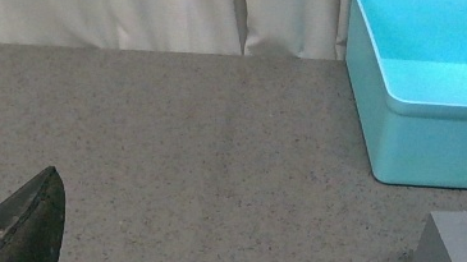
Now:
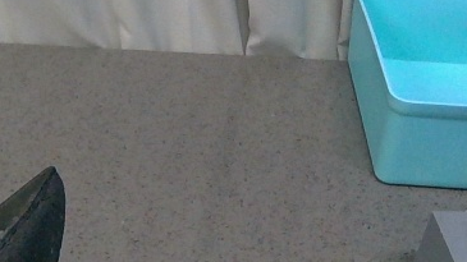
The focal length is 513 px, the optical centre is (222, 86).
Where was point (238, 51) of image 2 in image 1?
[236, 51]
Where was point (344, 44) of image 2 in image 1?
[342, 43]
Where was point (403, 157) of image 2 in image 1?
[401, 157]
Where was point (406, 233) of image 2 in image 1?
[404, 233]
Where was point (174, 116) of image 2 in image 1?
[172, 117]
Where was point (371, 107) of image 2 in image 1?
[369, 107]
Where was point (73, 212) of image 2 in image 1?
[71, 213]
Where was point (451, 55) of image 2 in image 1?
[449, 55]
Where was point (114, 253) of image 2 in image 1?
[112, 254]
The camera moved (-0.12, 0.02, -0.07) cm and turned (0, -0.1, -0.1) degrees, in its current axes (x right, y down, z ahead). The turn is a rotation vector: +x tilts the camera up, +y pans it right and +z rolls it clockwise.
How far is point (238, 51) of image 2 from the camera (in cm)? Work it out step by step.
Same point in image 1: (236, 51)
Lens distortion: small
Corrected for the turn = (236, 51) rotated by (0, 0.1, 0.1) degrees = (237, 51)
Parallax in x = 237 - 238 = -1 px, too small to triangulate
Depth ≈ 65.5 cm
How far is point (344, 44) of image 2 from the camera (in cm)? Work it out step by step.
Same point in image 1: (342, 43)
Lens distortion: small
Corrected for the turn = (342, 43) rotated by (0, 0.1, 0.1) degrees = (343, 43)
Parallax in x = 343 - 344 = -1 px, too small to triangulate
Depth ≈ 65.2 cm
